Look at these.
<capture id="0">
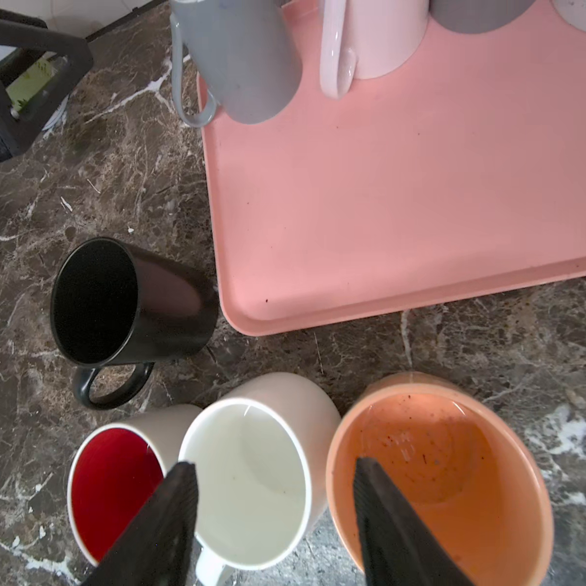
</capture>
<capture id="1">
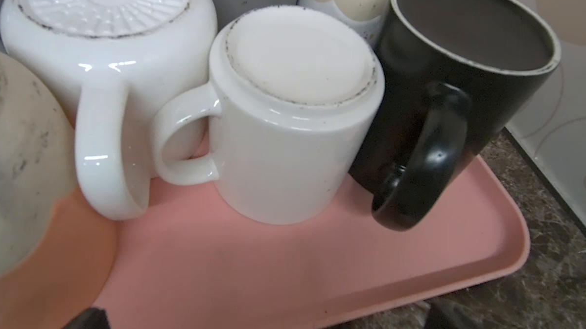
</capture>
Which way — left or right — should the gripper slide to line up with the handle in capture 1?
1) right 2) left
1)
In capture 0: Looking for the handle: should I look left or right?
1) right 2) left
2)
